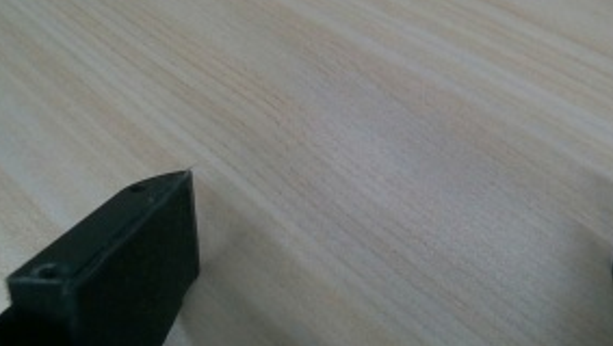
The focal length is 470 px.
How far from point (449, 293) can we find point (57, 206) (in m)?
0.090

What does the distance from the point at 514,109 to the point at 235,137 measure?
70 mm

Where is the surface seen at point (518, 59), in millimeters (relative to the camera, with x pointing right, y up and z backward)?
(57, 31, -120)

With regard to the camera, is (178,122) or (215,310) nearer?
(215,310)

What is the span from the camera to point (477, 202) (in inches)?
4.09

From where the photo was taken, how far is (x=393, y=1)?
0.133 metres

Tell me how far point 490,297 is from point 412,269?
0.017 meters

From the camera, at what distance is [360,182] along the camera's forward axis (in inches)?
4.29

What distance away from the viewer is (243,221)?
108 millimetres

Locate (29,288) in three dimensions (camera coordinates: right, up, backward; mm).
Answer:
(-31, -13, -57)

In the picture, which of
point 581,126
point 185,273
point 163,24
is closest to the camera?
point 185,273

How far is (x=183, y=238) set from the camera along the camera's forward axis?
0.083m

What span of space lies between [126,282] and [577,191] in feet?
0.309

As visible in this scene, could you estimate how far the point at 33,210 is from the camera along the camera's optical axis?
0.374 feet

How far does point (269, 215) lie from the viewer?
0.354ft

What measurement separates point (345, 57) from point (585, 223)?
72mm

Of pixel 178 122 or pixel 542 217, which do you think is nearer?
pixel 542 217

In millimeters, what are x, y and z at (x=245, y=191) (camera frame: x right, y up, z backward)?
(-14, -4, -111)

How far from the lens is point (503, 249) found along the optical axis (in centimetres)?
9.9

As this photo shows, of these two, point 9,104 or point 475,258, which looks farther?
point 9,104

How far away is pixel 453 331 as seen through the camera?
93 millimetres

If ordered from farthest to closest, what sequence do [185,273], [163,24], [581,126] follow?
[163,24] → [581,126] → [185,273]

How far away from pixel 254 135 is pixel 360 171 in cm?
2.8
